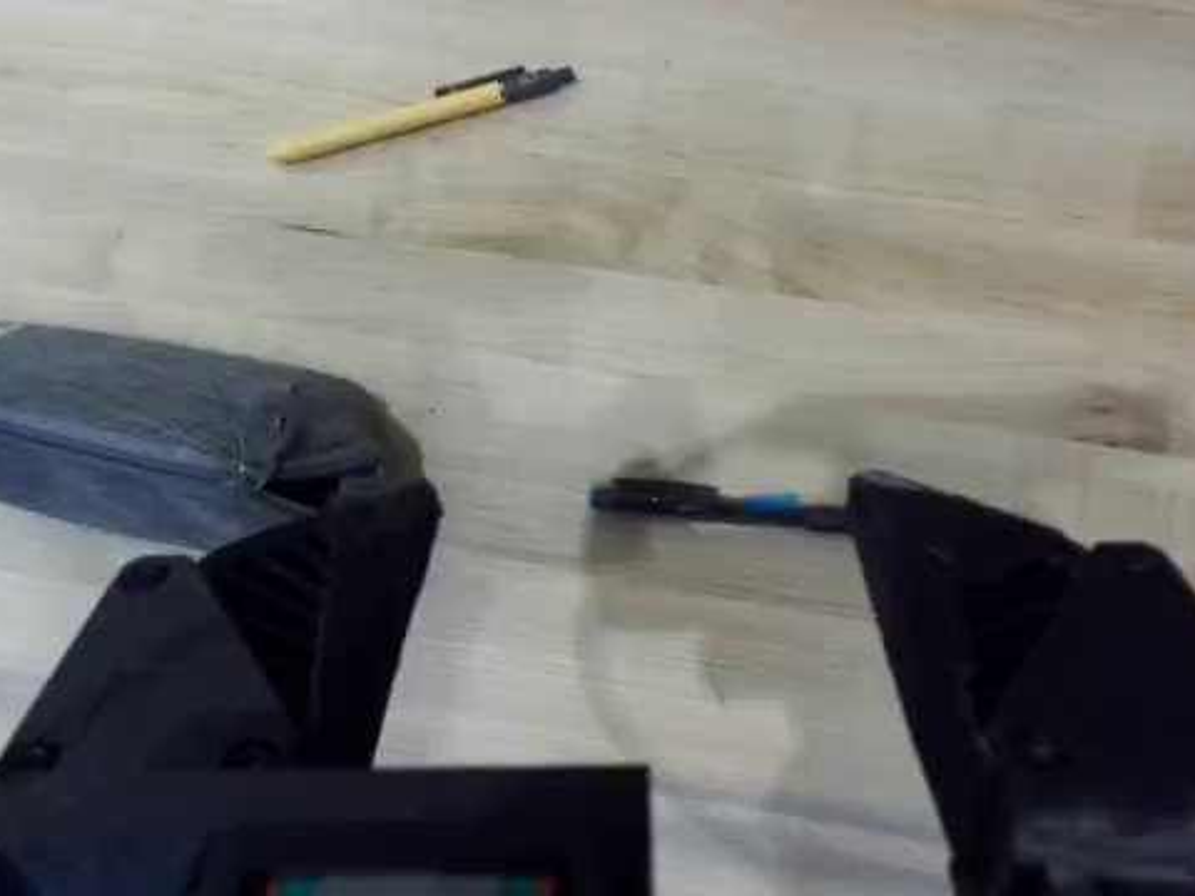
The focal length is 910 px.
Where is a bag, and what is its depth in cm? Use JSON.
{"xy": [103, 426], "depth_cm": 33.3}
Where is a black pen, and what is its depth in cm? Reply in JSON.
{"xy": [715, 501], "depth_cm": 39.5}
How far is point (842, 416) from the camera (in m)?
0.396
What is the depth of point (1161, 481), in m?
0.383
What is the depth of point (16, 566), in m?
0.431
